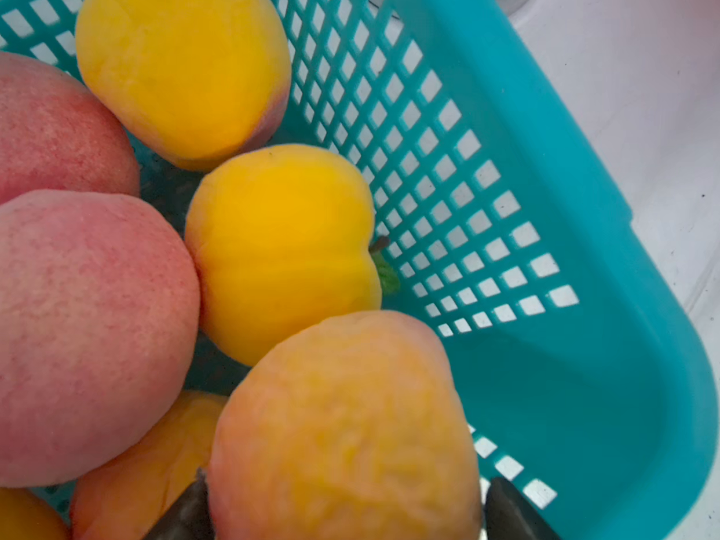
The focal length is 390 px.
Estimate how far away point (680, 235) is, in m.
0.22
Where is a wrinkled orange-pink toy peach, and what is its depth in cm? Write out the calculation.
Pixel: (342, 449)
Edge pixels: (210, 500), (473, 445)
Apparent size = √((473 - 210)² + (500 - 445)²) = 269 px
True size ≈ 5.4 cm
Depth = focal length · true size / apparent size = 390 · 5.4 / 269 = 7.8 cm
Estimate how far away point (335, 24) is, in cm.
14.4
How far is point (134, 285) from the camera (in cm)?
9.5
